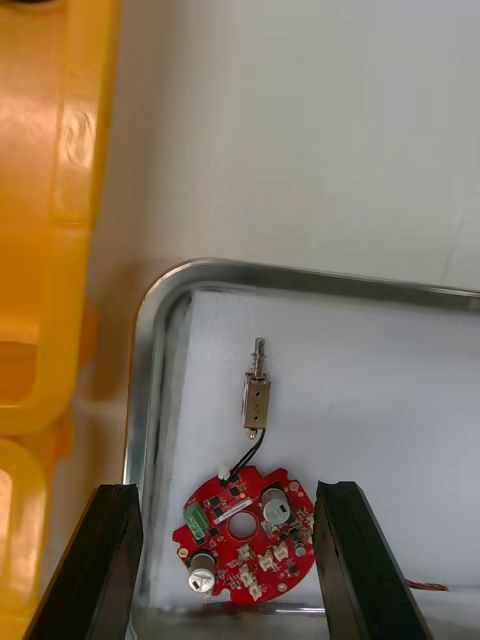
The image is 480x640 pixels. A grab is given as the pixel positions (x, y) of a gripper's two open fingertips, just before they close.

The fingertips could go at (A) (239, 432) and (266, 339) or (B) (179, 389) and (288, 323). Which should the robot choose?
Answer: A

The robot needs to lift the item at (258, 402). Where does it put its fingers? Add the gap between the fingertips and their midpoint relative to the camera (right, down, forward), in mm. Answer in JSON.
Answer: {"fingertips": [[226, 380], [284, 386]], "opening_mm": 36, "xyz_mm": [15, 44, 239]}

